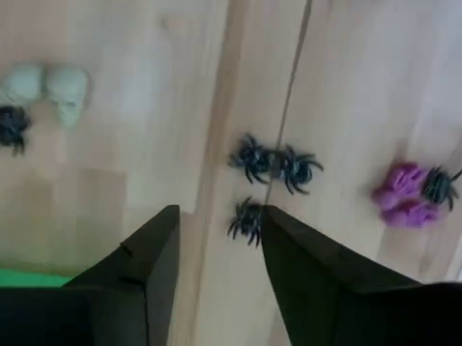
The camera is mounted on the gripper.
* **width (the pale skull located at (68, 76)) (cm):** 1.8
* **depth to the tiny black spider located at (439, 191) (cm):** 20.5
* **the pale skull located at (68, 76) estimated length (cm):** 2.9
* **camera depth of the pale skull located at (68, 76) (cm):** 16.3
